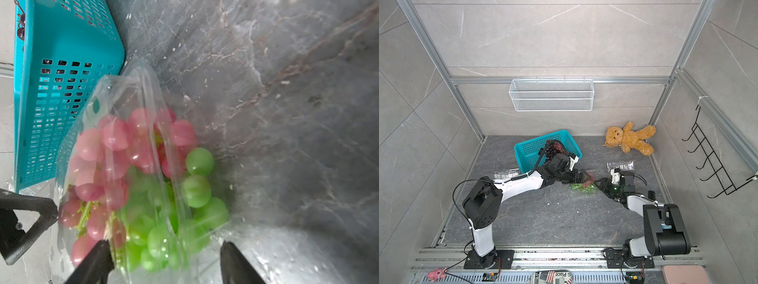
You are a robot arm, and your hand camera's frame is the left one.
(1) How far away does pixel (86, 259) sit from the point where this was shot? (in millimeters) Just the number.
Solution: 68
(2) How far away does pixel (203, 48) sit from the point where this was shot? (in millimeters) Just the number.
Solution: 156
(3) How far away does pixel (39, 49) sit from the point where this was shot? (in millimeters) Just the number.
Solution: 159
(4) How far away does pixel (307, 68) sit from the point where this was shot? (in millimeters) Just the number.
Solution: 108
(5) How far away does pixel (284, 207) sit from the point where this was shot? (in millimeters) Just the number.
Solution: 116
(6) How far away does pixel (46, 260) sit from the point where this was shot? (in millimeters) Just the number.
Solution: 642
